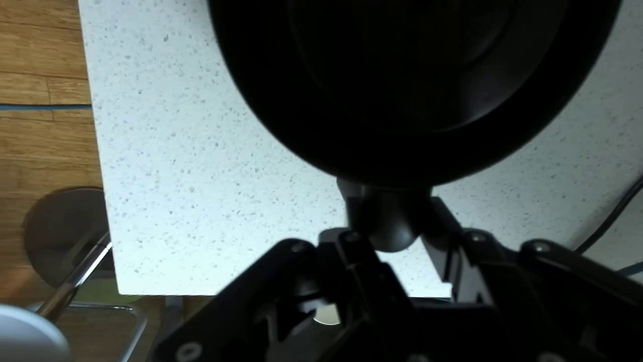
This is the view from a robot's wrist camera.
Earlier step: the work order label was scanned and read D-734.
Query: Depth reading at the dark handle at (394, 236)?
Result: 14.9cm
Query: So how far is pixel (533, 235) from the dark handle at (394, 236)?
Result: 28.3cm
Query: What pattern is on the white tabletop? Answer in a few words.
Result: Small grey speckles
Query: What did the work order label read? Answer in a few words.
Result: D-734
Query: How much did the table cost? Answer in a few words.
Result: Can't tell from the photo.
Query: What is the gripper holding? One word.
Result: Pan
